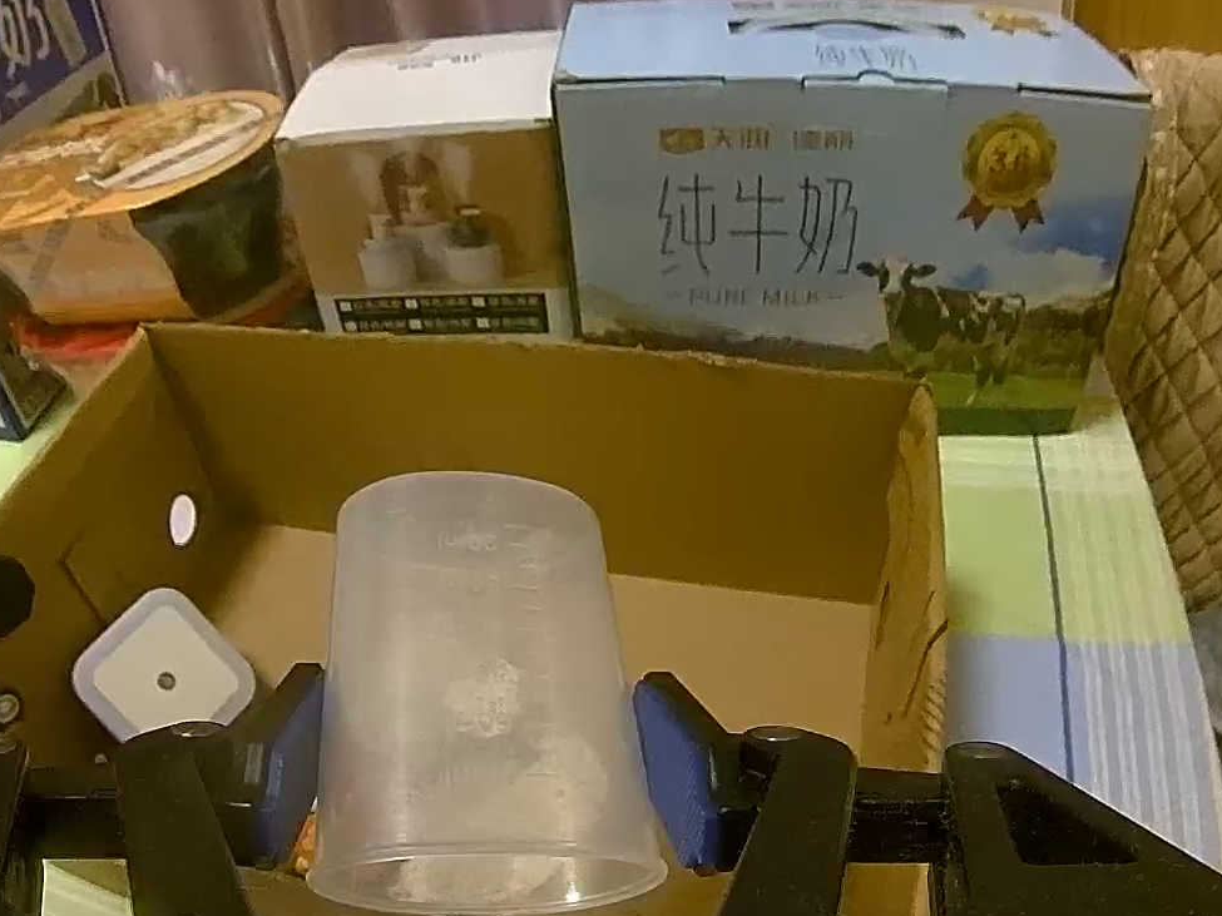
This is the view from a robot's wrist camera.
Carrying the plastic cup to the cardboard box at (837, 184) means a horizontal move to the right in the frame.
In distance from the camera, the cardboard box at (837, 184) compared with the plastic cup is farther.
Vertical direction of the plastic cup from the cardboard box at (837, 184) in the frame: down
